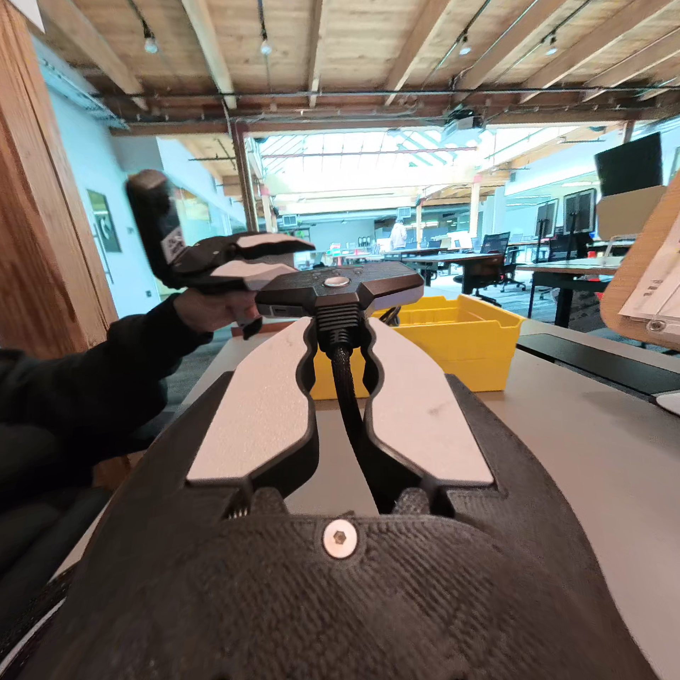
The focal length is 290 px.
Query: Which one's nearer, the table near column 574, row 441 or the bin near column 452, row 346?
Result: table
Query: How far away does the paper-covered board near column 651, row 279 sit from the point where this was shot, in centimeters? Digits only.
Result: 29.9
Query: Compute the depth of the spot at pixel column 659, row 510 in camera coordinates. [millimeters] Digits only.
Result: 207
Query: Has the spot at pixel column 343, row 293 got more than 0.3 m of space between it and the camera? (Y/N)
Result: N
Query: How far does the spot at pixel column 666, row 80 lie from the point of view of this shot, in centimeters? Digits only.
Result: 482.9
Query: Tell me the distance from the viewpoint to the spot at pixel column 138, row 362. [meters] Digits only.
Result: 0.329
